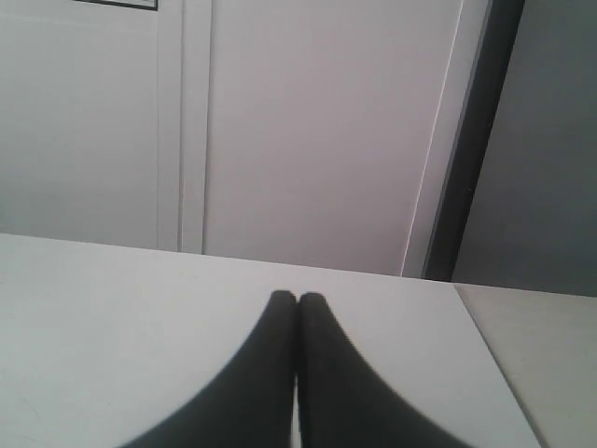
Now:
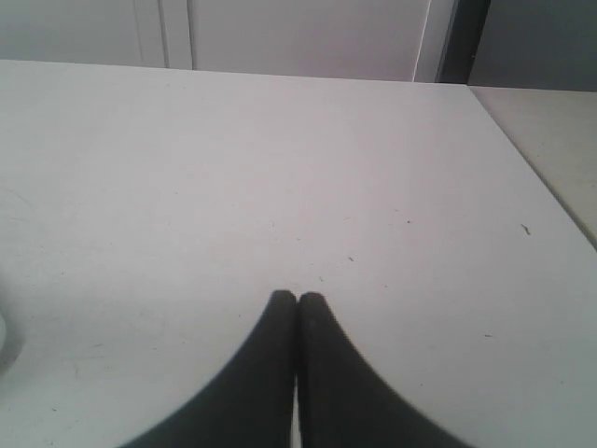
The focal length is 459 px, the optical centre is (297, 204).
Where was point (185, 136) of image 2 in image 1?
[187, 334]
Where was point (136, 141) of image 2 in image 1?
[142, 339]
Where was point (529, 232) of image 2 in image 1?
out of view
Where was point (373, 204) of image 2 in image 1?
hidden
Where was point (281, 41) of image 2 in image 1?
[283, 206]
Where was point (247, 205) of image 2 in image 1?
hidden
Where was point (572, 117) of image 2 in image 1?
[547, 323]
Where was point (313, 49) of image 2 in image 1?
[313, 215]
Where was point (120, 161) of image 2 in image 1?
[125, 365]
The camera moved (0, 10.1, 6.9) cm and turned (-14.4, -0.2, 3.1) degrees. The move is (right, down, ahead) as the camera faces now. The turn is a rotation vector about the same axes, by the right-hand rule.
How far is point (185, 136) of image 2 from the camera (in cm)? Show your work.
Match in image 1: (187, 334)
Lens distortion: small
Corrected for the turn = (187, 334) rotated by (14.4, 0.2, -3.1) degrees = (197, 221)
Parallax in y = 221 - 136 = 85 px
Pixels from centre = 221 - 204 = 17 px
Depth = (focal length · move down - pixels from centre · move ahead) / parallax = (459 · 10.1 - 17 · 6.9) / 85 = (4635.9 - 117.3) / 85 = 4518.6 / 85 = 53.2 cm
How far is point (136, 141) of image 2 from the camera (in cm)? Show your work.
Match in image 1: (142, 339)
Lens distortion: small
Corrected for the turn = (142, 339) rotated by (14.4, 0.2, -3.1) degrees = (154, 228)
Parallax in y = 228 - 141 = 87 px
Pixels from centre = 228 - 204 = 24 px
Depth = (focal length · move down - pixels from centre · move ahead) / parallax = (459 · 10.1 - 24 · 6.9) / 87 = (4635.9 - 165.6) / 87 = 4470.3 / 87 = 51.4 cm
